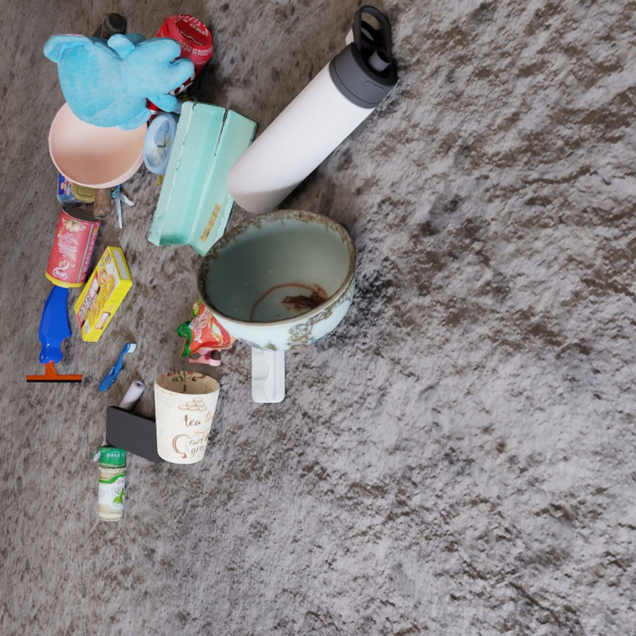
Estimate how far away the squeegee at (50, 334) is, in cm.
141.4
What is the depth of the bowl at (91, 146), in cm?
121.6
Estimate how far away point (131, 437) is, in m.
1.157
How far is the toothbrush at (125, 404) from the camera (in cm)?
123.3
